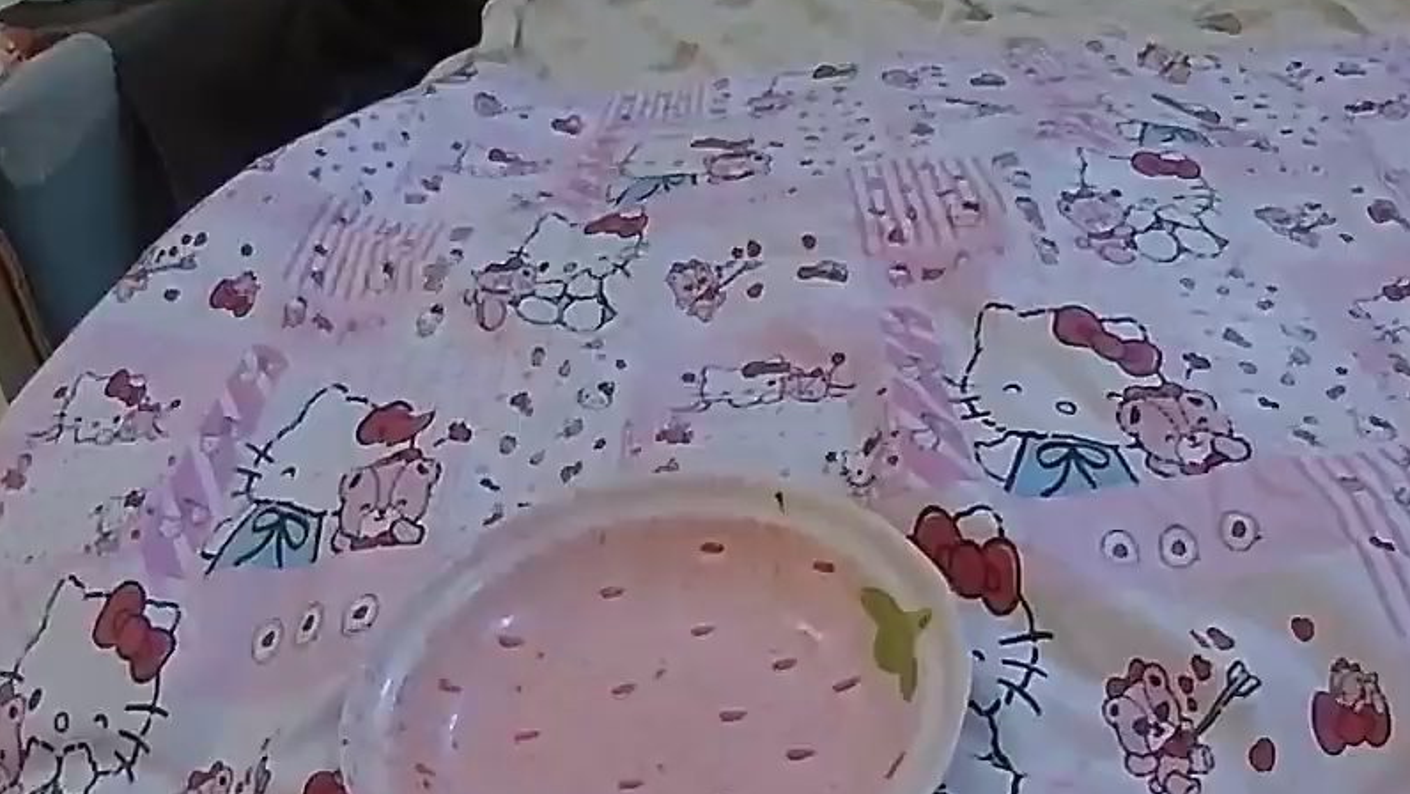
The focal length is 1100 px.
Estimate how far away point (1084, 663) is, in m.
0.35
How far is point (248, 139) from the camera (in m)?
0.78
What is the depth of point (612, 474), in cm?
43.6
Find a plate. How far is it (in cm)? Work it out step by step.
Location: (674, 706)
Edges: (344, 777), (966, 653)
Size in the image = sqrt((966 - 344)**2 + (777 - 653)**2) = 634 px
Physical size ~ 19.7 cm
Distance from the camera = focal length * physical size / size in the image = 1100 * 19.7 / 634 = 34.2 cm
